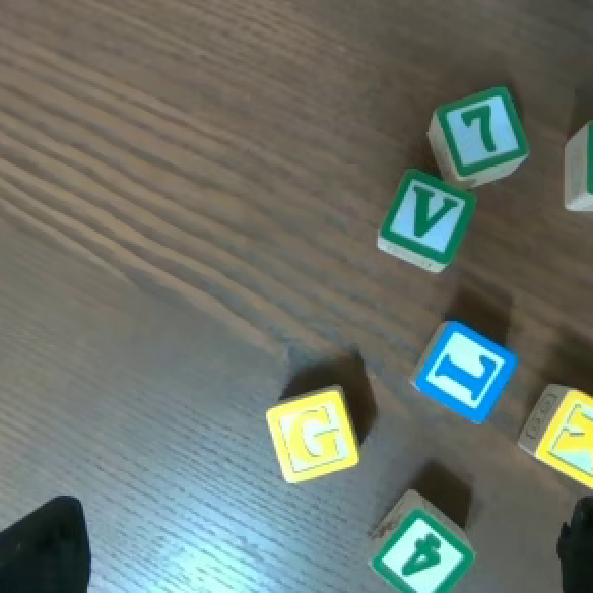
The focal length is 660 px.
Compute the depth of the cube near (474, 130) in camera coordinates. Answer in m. Approximately 0.258m.
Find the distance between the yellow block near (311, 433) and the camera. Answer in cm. Estimated at 25.5cm.
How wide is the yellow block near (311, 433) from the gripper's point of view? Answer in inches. 1.2in, roughly.
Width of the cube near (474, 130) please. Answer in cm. It's about 3.4cm across.
